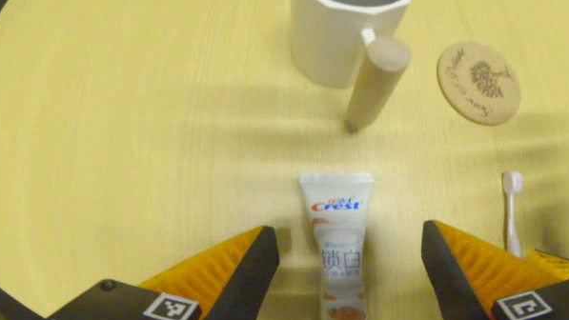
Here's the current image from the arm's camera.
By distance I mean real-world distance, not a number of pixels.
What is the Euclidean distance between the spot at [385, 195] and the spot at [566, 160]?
Just about 0.221 m.
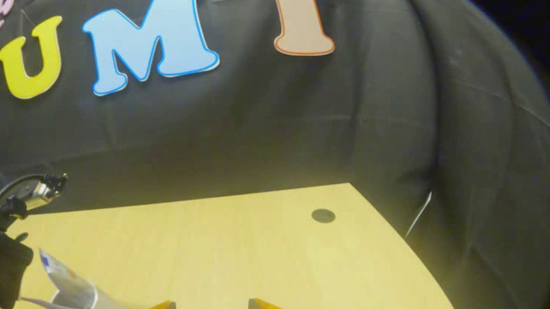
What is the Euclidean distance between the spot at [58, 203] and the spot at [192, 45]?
Just about 0.696 m.
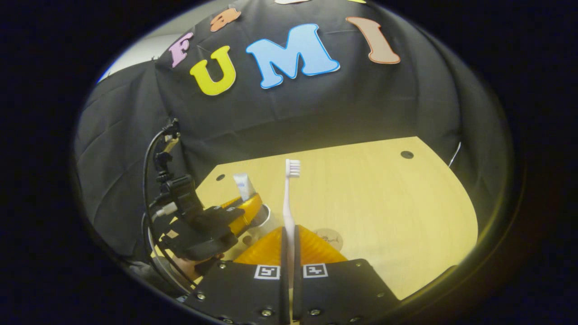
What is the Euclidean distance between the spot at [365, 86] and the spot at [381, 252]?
Just about 0.578 m.
